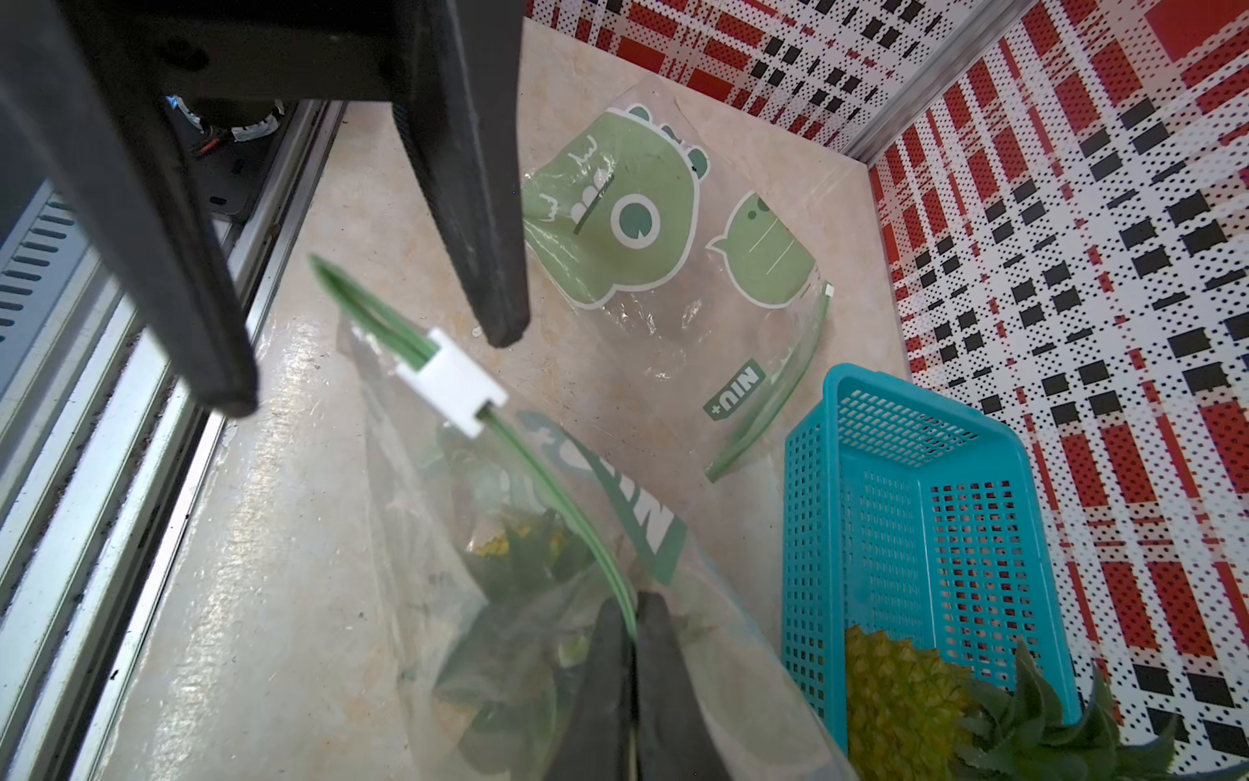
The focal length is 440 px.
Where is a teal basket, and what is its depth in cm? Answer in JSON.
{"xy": [917, 557], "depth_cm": 50.2}
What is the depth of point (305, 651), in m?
0.29
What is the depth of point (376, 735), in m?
0.29
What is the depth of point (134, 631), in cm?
26.8
